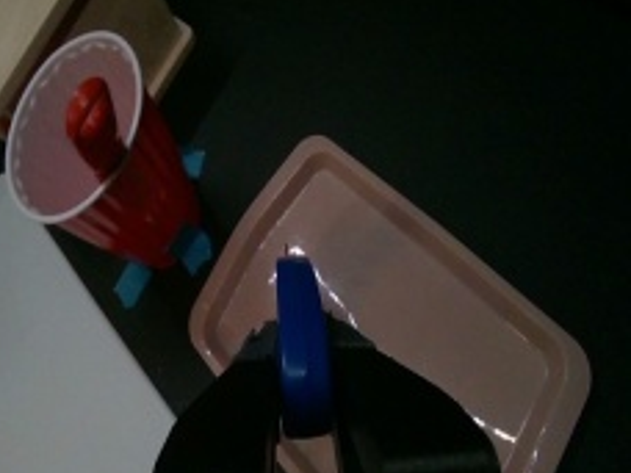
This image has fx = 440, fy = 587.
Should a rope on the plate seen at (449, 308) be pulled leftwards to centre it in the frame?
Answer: yes
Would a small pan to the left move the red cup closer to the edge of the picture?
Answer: no
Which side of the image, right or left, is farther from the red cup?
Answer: right
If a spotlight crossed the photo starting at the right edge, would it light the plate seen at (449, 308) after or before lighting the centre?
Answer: before
